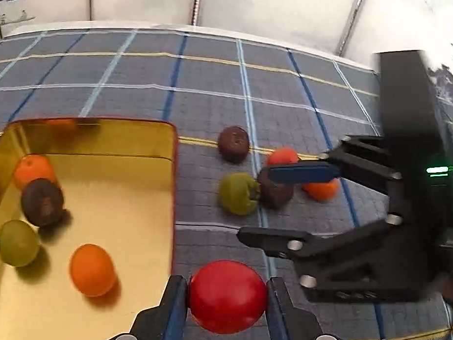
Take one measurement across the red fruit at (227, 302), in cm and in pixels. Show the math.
Physical size ~ 2.9 cm
Opposite edges: (227, 259), (227, 334)
Size in the image = 334 - 259 = 75 px
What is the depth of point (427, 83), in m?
0.096
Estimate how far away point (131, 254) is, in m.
0.232
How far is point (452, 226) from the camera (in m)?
0.107
